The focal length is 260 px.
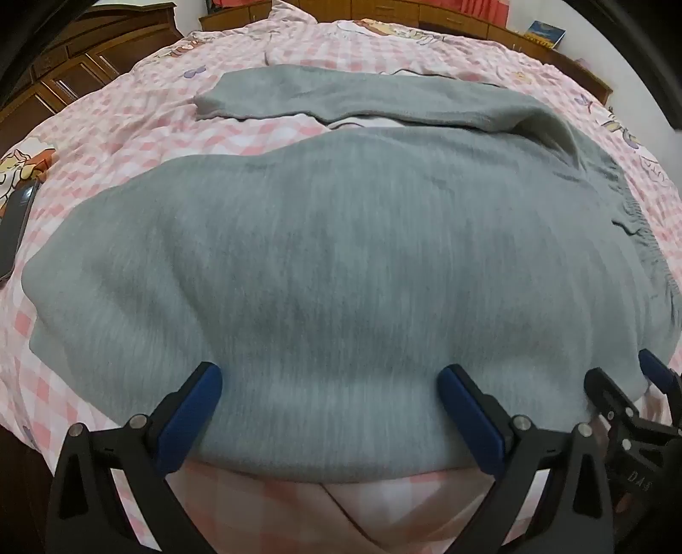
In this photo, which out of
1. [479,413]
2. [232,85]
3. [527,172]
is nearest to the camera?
[479,413]

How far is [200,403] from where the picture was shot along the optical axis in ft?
0.258

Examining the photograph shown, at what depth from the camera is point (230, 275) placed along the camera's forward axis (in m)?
0.099

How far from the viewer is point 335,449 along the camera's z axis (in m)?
0.079

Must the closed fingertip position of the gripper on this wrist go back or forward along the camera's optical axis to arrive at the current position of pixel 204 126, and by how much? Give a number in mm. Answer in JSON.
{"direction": "forward", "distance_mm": 60}

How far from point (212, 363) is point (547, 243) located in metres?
0.166

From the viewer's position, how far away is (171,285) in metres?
0.101

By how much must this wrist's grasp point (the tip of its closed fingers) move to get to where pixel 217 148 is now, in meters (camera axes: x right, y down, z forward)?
(-0.079, -0.134, 0.021)

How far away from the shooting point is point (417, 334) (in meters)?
0.093

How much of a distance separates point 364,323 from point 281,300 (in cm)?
3.2

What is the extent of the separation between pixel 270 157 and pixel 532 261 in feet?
0.481

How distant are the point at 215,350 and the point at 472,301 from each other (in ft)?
0.339

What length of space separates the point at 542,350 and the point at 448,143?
125mm

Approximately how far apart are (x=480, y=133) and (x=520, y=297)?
0.121m

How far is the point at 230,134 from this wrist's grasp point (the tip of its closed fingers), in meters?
0.180

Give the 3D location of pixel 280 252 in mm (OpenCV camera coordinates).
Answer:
(-19, -15, 100)

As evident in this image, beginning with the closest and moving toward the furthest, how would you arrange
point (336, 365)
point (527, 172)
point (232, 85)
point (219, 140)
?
point (336, 365) → point (527, 172) → point (219, 140) → point (232, 85)

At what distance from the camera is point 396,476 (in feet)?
0.252

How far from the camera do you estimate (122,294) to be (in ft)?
0.327

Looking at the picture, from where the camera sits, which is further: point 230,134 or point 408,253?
point 230,134

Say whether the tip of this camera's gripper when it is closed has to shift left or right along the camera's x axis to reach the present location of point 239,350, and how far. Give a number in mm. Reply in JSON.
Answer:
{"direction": "left", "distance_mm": 34}

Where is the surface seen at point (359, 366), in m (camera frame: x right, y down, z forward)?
(0.011, 0.027, 0.091)

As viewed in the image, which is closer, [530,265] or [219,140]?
[530,265]

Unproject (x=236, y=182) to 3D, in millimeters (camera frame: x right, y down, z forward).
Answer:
(-47, -54, 116)

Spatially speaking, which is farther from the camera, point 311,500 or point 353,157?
point 353,157

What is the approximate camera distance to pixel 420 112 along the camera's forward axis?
153 mm

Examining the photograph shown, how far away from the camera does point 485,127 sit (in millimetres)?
131
